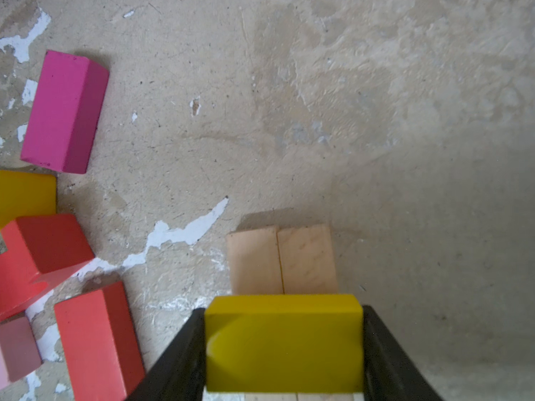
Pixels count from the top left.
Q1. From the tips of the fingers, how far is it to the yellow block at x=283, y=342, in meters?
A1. Distance is 0.010 meters.

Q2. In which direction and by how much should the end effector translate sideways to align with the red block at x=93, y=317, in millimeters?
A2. Probably 94 millimeters to the left.

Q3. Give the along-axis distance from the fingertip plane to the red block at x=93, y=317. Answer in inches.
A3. I'd say 0.9 inches.

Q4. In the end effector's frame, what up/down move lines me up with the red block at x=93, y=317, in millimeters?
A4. Go 25 millimeters down.

